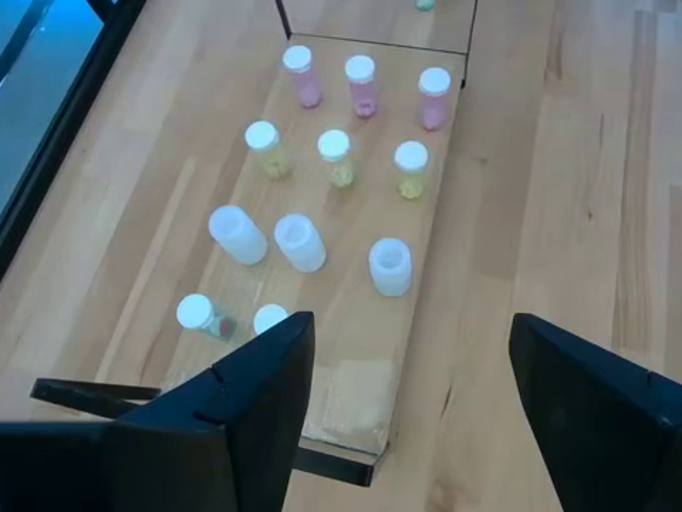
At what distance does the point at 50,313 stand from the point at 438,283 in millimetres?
398

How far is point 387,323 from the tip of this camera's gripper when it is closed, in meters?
0.290

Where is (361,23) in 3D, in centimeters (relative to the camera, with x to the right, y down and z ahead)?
(2.7, -29.0, 57.3)

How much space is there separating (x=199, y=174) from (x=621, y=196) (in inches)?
17.83

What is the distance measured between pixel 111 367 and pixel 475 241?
0.380 m

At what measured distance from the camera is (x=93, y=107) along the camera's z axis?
0.579m

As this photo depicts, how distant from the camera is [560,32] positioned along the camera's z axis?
0.533 m

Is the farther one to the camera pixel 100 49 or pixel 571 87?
pixel 100 49

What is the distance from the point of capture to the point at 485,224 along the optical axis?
0.460 meters

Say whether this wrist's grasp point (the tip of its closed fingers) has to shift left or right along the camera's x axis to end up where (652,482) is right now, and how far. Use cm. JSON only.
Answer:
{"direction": "right", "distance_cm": 2.4}

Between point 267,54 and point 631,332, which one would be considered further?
point 267,54

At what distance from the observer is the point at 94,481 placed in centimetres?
3.7

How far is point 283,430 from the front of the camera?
0.083 meters

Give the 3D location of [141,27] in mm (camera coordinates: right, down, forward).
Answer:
(-259, -297, 615)

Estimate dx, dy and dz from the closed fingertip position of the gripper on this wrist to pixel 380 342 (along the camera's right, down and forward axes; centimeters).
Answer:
(1.7, 5.3, 28.2)

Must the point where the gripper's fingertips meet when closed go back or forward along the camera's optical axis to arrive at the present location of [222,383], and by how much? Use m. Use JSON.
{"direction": "back", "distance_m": 0.037}

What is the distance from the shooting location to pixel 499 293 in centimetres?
43.4

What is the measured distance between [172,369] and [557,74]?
1.675ft

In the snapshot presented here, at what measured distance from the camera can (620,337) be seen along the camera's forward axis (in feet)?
1.331

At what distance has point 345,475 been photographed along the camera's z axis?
0.771 ft

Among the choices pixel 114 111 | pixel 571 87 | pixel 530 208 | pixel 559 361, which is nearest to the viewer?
pixel 559 361

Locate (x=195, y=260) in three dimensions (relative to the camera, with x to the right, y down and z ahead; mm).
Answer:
(-150, 5, 489)

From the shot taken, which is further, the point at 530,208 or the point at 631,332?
the point at 530,208

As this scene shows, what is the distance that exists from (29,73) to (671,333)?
2.048 meters

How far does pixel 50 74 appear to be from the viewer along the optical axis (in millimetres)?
1696

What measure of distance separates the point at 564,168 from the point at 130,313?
0.474 m

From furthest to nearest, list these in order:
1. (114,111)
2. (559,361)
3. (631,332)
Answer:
1. (114,111)
2. (631,332)
3. (559,361)
